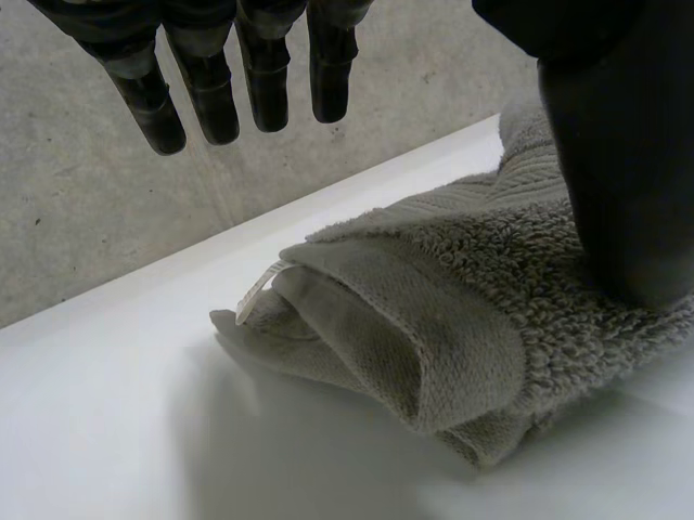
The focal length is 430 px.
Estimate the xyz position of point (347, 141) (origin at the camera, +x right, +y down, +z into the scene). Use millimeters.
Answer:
(-1, -196, 682)

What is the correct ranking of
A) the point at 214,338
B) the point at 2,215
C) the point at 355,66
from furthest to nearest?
the point at 355,66 → the point at 2,215 → the point at 214,338

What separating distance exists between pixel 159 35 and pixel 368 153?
1.106 feet

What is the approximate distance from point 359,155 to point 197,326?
0.437 m

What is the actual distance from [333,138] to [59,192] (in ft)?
1.244

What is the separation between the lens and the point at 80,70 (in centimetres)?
49.8

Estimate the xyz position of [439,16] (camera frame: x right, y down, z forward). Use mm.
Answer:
(158, -428, 730)

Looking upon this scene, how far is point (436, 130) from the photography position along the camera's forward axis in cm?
76.4

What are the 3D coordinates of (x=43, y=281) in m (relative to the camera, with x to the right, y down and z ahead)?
(-0.369, 0.021, 0.511)

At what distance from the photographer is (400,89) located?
0.715 m

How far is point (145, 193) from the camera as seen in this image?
0.551 meters

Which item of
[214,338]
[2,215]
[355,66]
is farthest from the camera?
[355,66]

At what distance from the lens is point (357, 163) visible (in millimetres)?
696

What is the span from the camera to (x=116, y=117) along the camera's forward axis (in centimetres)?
52.3

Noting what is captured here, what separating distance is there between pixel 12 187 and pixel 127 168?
0.402 ft

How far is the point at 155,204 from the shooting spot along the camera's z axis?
55.9 cm

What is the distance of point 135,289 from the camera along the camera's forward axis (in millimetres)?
481

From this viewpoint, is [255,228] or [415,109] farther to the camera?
[415,109]

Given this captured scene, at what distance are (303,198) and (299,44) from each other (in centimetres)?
22.4

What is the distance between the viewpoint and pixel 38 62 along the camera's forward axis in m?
0.478

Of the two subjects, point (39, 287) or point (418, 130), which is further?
point (418, 130)

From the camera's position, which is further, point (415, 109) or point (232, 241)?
point (415, 109)

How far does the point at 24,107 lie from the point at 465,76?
677 mm
